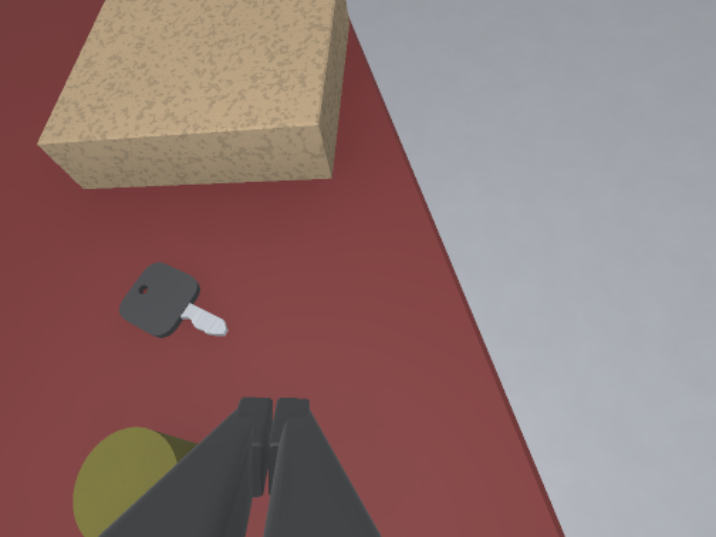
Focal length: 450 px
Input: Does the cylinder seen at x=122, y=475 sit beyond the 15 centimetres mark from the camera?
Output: No.
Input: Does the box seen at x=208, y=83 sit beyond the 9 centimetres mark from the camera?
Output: Yes.
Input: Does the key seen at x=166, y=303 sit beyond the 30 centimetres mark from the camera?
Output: No.
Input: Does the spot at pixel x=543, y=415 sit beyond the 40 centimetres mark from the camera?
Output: Yes.
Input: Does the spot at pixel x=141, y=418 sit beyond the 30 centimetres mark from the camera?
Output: No.
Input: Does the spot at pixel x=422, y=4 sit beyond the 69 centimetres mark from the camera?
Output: Yes.
